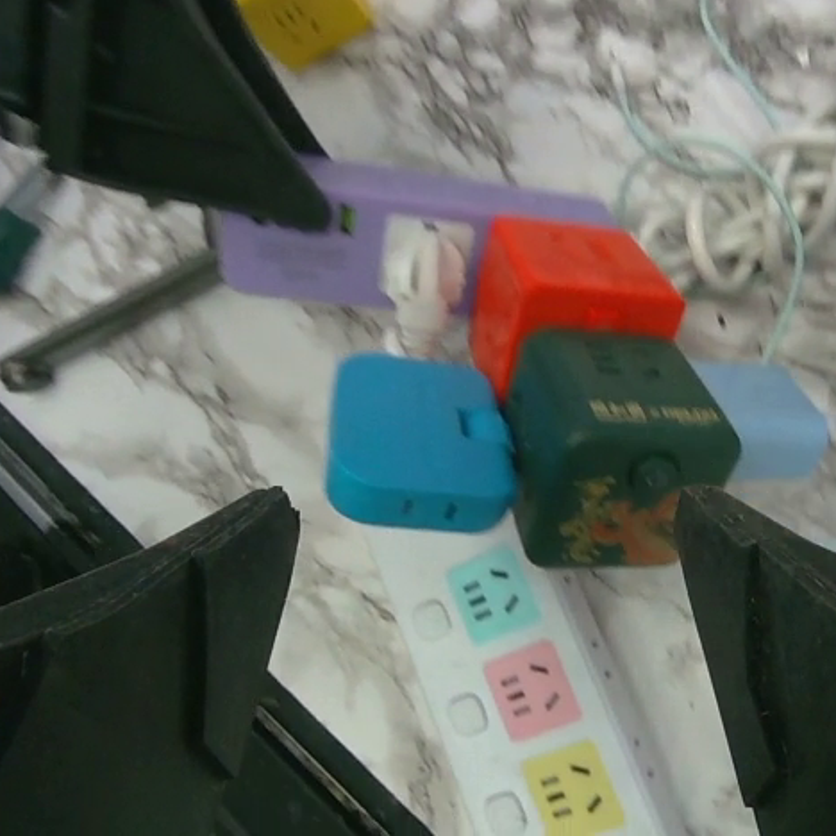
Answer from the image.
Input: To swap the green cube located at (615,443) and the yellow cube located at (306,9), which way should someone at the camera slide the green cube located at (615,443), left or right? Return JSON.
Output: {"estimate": "left"}
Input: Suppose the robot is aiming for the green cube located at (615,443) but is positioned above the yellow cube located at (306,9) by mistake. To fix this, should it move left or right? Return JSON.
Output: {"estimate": "right"}
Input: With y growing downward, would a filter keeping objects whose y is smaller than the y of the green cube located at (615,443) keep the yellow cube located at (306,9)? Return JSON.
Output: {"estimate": "yes"}
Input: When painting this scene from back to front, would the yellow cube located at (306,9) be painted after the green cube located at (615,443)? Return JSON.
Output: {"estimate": "no"}
